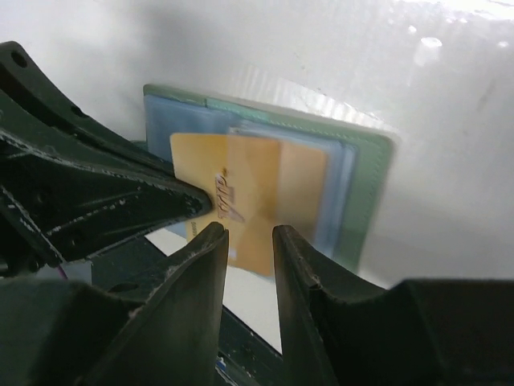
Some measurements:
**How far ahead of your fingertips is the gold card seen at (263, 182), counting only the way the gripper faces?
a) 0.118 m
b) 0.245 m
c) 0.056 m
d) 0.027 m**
d) 0.027 m

